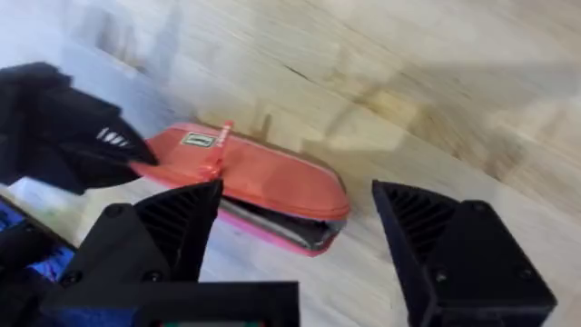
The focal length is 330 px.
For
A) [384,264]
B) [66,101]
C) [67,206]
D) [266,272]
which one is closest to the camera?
[66,101]

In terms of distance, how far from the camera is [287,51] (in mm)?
362

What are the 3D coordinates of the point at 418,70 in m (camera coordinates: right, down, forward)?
(0.123, -0.088, 0.332)

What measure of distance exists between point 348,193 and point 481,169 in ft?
0.450

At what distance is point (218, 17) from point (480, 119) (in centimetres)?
29.9

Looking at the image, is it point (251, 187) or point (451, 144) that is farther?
point (451, 144)

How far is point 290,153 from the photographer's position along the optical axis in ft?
1.260

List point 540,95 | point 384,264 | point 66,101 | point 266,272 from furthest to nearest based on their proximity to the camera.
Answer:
point 266,272
point 384,264
point 540,95
point 66,101

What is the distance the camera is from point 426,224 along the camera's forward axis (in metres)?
0.140

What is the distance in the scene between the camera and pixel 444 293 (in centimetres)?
10.3

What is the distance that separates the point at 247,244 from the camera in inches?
16.58

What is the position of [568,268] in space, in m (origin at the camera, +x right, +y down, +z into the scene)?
(0.273, 0.109, 0.330)

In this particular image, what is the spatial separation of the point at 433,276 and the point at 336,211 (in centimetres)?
19.7

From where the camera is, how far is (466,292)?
10.3cm

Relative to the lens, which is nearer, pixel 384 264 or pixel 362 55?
pixel 362 55

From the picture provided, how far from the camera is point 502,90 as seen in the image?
1.037 feet

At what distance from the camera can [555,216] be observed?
0.325m

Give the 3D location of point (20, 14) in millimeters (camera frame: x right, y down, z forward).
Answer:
(-369, -194, 448)

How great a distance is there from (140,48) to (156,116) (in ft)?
0.279

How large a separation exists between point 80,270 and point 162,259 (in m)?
0.027

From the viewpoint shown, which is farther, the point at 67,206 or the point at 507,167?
the point at 67,206

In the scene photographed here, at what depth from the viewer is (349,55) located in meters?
0.347

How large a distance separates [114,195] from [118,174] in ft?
0.562
